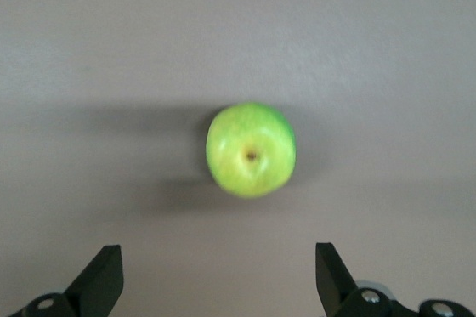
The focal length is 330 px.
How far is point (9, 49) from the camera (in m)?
0.323
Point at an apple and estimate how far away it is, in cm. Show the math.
Location: (251, 139)
Edges: (250, 102), (250, 197)
Apparent size = 197 - 102 = 95 px
Physical size: about 8.2 cm
Distance = focal length * physical size / apparent size = 330 * 8.2 / 95 = 28.5 cm
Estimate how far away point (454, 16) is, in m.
0.310
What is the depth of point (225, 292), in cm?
35.0
